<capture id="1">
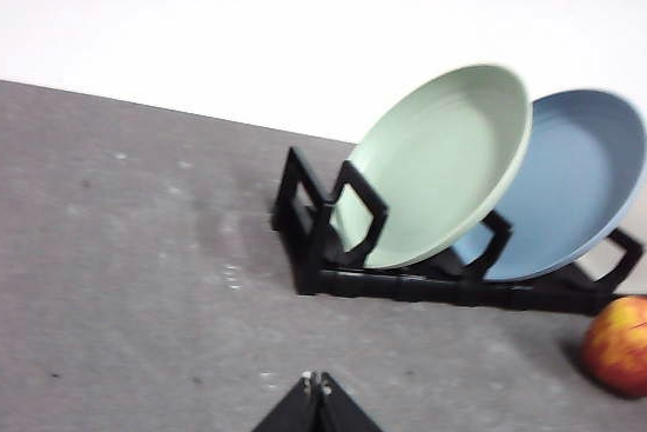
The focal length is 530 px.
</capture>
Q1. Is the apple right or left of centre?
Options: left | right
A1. right

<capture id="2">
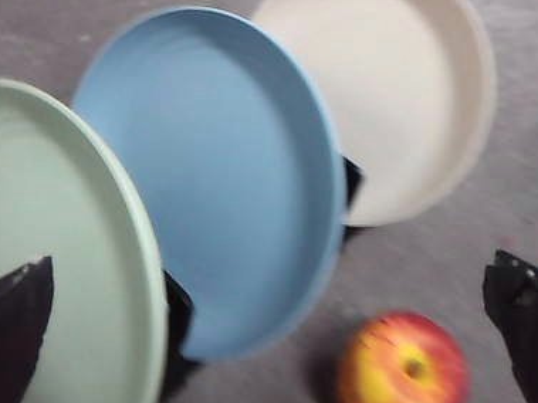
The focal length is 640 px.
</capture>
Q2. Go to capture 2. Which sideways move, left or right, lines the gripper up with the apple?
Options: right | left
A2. right

